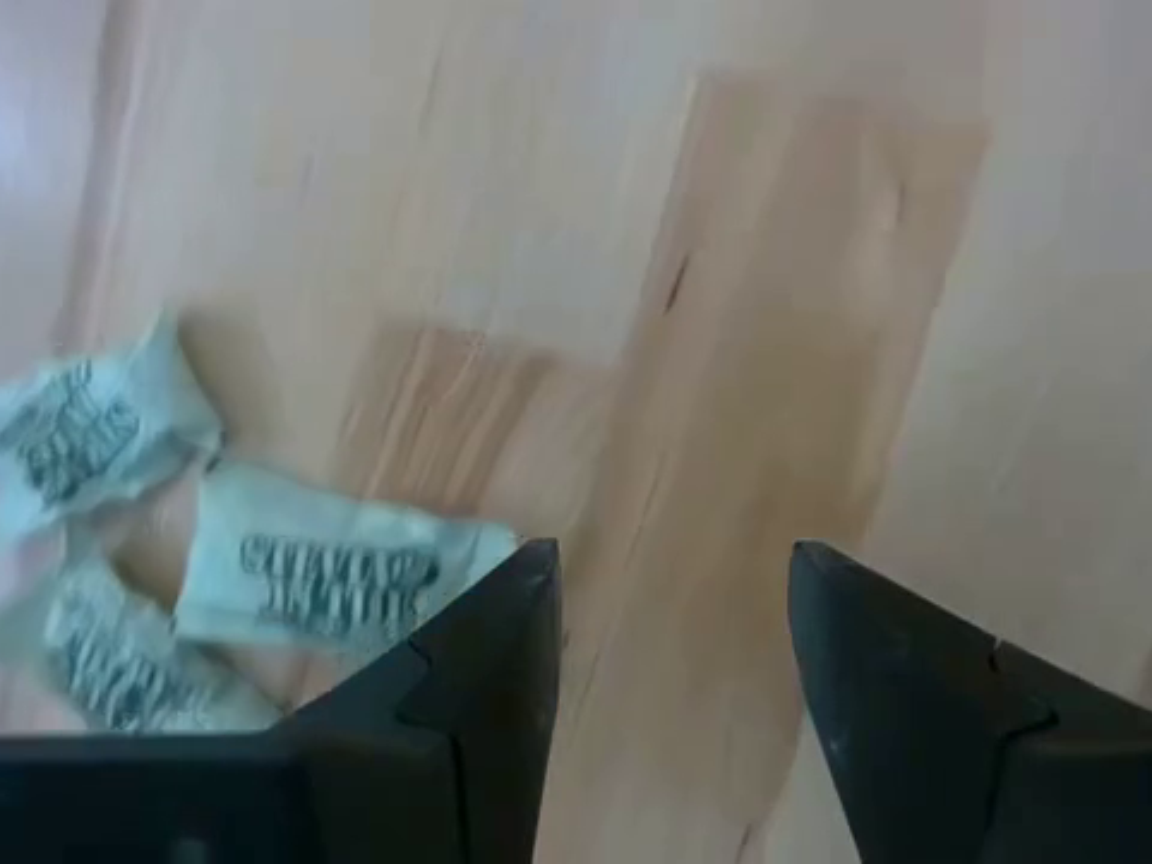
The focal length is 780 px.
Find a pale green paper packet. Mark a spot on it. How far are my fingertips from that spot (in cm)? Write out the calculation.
Where the fingertips would meet: pixel (678, 574), depth ≈ 11.0 cm
Pale green paper packet: pixel (90, 430), depth ≈ 13.4 cm
Ahead = object depth - fingertip depth = 13.4 - 11.0 = 2.4 cm
Right of the fingertips ≈ -10.0 cm
Down from the fingertips ≈ -2.0 cm
Distance = sqrt(ahead^2 + right^2 + down^2) = sqrt(2.4^2 + (-10.0)^2 + (-2.0)^2) = 10.5 cm
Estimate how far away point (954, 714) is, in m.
0.06
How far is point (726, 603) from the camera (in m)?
0.12
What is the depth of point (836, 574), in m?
0.09
